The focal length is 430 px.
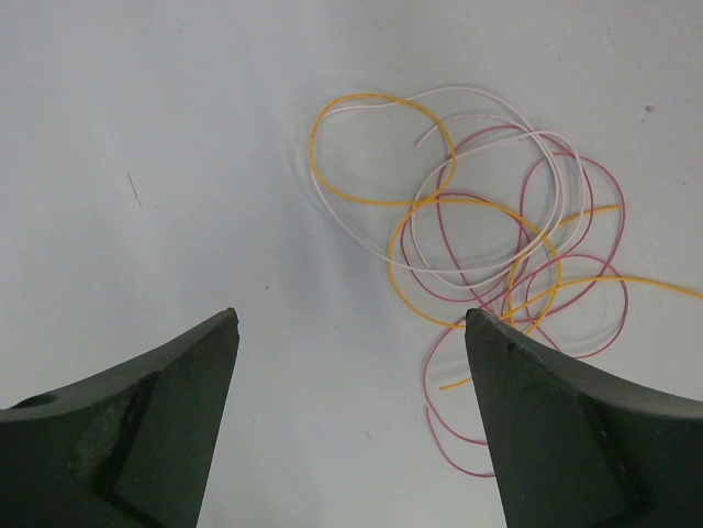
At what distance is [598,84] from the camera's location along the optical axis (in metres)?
0.243

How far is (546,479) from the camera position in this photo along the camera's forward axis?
0.088 meters

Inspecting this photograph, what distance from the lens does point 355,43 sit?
0.880 feet

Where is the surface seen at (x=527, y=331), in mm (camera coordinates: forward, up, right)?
(264, -40, 107)

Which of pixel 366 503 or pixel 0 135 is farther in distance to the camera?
pixel 0 135

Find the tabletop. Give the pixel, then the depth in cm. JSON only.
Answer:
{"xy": [165, 164], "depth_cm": 30.5}

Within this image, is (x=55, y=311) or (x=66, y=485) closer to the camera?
(x=66, y=485)

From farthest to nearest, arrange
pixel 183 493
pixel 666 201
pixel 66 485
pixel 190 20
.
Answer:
pixel 190 20
pixel 666 201
pixel 183 493
pixel 66 485

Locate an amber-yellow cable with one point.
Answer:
(374, 96)

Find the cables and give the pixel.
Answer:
[494, 243]

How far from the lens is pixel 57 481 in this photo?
6.1cm

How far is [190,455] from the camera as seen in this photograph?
10.6 cm

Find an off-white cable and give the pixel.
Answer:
(328, 206)

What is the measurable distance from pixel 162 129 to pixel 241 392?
0.646 ft

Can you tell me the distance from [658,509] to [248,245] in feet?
0.888

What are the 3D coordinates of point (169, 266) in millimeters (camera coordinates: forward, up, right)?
(314, 0, -136)

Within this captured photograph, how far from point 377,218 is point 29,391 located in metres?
0.327

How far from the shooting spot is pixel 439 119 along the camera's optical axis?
0.863 ft

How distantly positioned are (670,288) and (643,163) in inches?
2.93

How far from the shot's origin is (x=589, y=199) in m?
0.251

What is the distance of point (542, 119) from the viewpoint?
0.251m

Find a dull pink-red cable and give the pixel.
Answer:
(622, 209)
